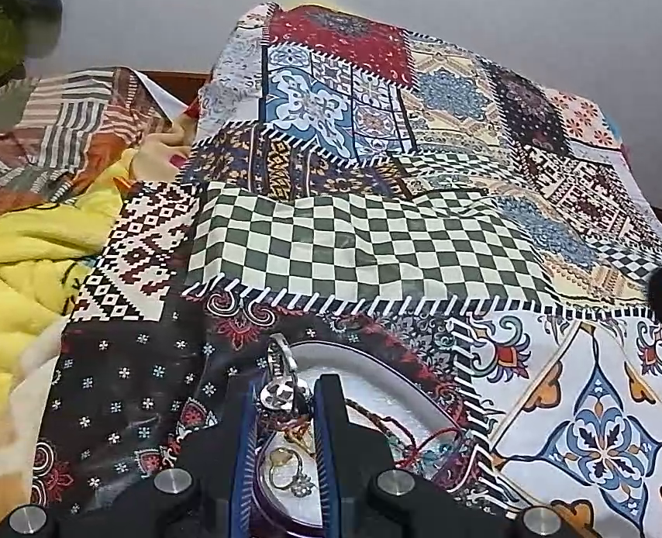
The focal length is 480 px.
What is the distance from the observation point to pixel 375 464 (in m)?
0.088

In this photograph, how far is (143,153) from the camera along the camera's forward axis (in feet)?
1.739

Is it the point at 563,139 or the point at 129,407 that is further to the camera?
the point at 563,139

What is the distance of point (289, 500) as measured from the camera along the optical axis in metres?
0.181

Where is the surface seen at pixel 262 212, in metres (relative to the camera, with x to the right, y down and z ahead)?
(-0.049, -0.041, 0.340)

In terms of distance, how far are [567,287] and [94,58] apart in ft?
5.341

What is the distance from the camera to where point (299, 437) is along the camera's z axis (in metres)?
0.206

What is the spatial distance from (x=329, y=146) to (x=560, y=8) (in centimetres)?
128.5

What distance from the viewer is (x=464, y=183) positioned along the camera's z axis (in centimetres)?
48.2

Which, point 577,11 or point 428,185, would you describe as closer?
point 428,185

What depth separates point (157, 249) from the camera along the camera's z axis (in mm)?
321

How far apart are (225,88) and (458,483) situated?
54.4cm

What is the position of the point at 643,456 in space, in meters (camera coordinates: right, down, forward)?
(0.219, 0.127, 0.259)

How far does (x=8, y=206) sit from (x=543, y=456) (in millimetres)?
681

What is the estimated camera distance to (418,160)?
22.18 inches

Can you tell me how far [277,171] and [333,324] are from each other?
25.1cm

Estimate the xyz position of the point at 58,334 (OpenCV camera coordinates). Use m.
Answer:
(-0.168, 0.041, 0.259)

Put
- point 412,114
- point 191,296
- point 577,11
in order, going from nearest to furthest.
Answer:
point 191,296
point 412,114
point 577,11

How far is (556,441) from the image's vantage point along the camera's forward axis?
25.7cm

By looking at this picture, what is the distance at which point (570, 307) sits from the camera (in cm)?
31.7

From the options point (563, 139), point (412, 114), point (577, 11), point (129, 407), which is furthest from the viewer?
point (577, 11)

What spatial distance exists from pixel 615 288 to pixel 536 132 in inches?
17.46
